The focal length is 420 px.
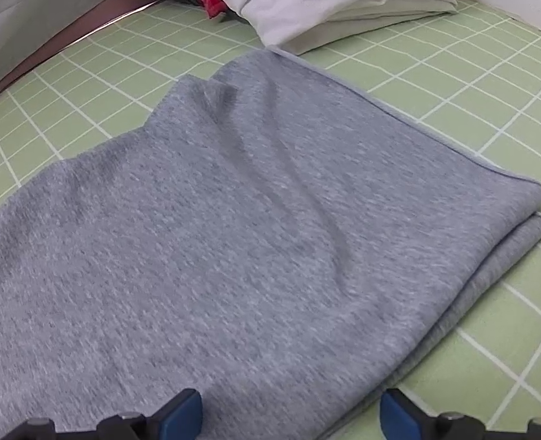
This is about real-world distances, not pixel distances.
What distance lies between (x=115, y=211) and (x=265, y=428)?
15.5 cm

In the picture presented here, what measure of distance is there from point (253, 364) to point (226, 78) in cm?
21.9

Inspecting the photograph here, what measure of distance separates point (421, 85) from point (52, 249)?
0.928 feet

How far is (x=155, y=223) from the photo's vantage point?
229 millimetres

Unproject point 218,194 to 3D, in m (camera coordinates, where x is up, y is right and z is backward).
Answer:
(0.015, -0.029, -0.233)

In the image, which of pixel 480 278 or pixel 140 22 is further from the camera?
pixel 140 22

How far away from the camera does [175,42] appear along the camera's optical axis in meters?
0.401

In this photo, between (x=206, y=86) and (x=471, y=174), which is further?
(x=206, y=86)

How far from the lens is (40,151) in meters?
0.310

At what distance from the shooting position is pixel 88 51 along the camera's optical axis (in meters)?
0.433

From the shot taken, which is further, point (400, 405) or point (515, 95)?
point (515, 95)

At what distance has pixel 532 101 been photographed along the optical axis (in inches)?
11.22

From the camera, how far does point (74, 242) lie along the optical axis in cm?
22.9

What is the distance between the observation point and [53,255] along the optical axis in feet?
0.742

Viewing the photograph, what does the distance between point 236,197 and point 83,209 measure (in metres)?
0.100

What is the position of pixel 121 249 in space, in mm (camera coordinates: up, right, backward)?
(-14, -82, -221)

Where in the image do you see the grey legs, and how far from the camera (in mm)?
(201,239), 217 mm

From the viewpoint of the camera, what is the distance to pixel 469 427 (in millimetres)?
77
